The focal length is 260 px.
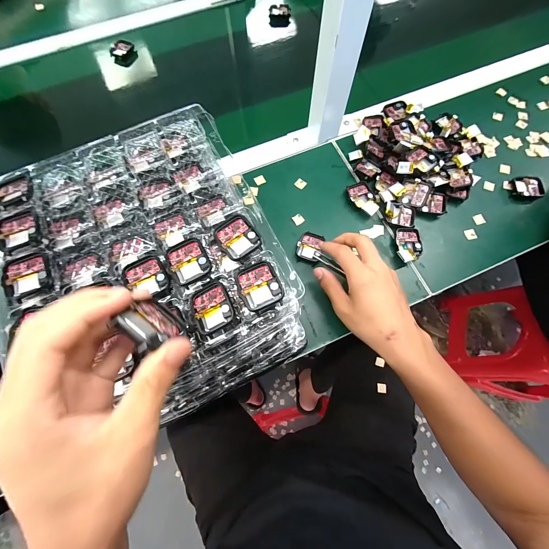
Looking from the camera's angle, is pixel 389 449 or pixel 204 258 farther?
pixel 389 449

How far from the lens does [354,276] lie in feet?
0.934

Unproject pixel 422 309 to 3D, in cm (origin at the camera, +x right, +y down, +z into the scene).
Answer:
(64.1, 15.1, 110.8)

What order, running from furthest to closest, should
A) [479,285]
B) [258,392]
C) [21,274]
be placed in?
[479,285], [258,392], [21,274]

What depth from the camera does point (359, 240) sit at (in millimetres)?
311

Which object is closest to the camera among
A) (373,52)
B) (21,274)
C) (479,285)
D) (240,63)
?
(21,274)

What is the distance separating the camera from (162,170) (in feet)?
0.965

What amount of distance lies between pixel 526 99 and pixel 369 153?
0.328 metres

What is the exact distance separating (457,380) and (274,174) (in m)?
0.374

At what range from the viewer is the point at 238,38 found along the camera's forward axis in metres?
0.645

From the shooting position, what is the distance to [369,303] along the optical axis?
0.276m

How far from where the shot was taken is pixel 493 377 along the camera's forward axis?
2.823 feet

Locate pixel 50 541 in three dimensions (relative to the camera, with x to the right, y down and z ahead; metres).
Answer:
(-0.108, 0.130, 0.124)

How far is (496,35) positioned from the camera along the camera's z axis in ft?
2.067

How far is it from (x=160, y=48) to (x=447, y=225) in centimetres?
74.6

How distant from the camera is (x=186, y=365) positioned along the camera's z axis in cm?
23.7

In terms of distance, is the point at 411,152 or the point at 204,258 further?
the point at 411,152

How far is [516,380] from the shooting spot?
79.5 centimetres

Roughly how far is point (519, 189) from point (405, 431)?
0.453m

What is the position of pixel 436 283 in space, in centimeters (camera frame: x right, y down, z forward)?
(23.1, 1.2, 36.3)

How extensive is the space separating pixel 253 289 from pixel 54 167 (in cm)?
28.8

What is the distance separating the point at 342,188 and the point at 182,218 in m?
0.260

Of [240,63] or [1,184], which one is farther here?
[240,63]
